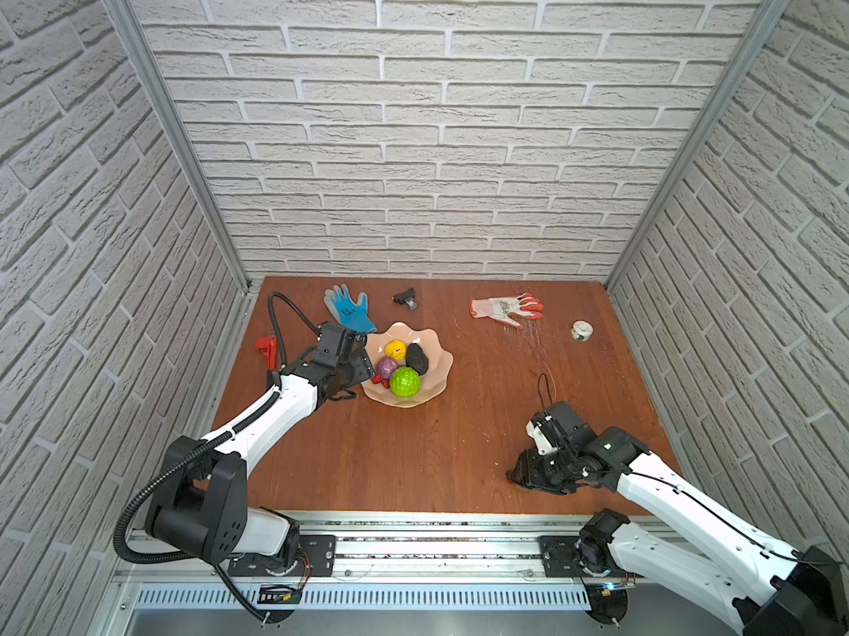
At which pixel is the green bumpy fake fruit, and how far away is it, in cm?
(405, 381), 92.3 cm
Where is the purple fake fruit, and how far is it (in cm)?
(387, 365), 98.1 cm
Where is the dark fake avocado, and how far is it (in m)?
(416, 359), 0.988 m
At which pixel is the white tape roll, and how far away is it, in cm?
(580, 330), 110.6 cm
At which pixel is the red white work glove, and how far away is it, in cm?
(507, 309), 118.1 cm
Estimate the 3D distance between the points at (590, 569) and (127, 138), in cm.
121.8
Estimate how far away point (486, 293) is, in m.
1.233
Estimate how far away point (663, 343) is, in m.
1.035
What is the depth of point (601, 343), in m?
1.117
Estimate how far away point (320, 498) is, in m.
0.827
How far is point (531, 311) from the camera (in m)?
1.170
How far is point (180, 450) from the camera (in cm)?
44.1
